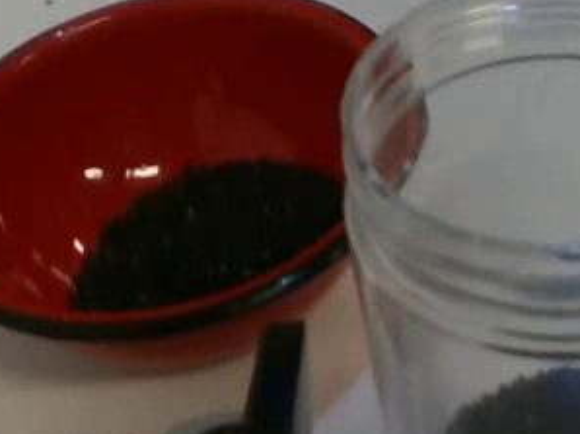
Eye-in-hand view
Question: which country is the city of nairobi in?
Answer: nairobi is in kenya.

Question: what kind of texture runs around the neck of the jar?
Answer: raised screw-thread ridges

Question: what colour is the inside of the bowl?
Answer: red

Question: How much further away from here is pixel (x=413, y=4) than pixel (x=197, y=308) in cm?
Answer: 18.1

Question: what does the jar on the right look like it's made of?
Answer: it looks like clear plastic or glass.

